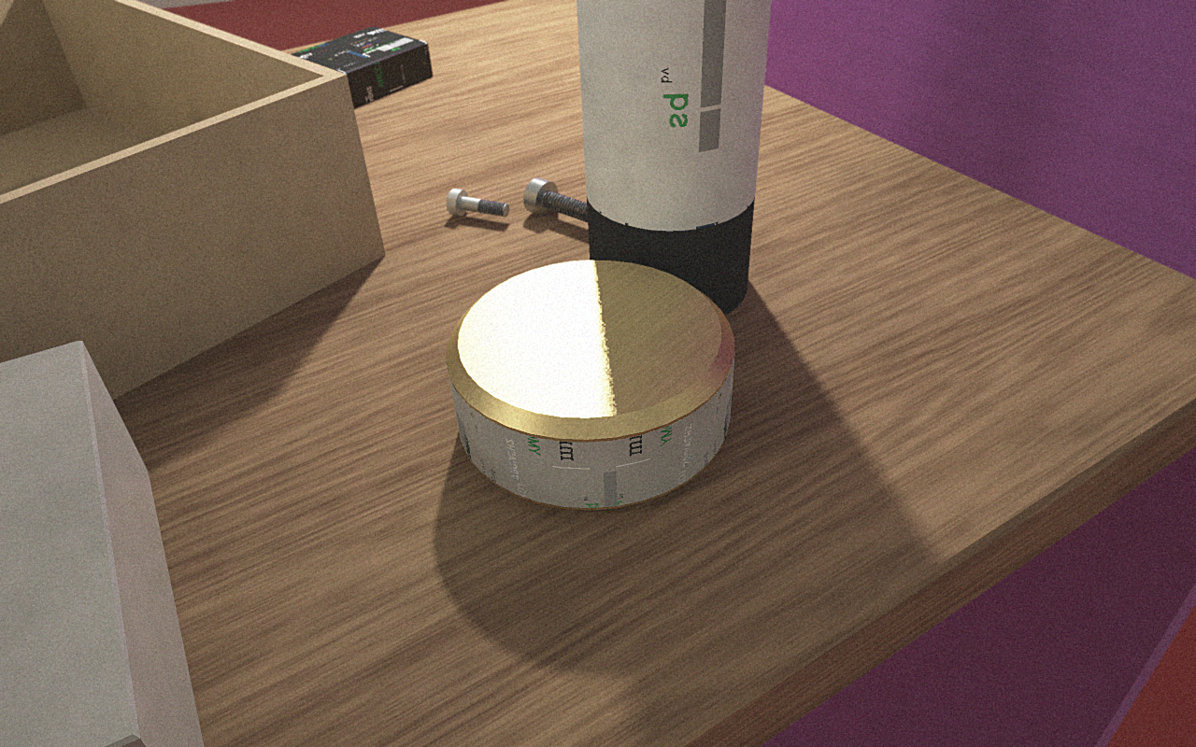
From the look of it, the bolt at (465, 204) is 15.1 in from the camera.
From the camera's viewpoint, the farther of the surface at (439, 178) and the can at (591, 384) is the surface at (439, 178).
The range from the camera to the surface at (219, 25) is 105.2 in.
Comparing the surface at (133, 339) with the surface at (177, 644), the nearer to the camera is the surface at (177, 644).
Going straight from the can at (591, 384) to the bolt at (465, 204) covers 6.7 in.
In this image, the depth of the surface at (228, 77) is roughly 14.4 in.
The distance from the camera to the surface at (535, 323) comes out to 10.4 in.
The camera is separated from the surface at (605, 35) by 10.4 in.
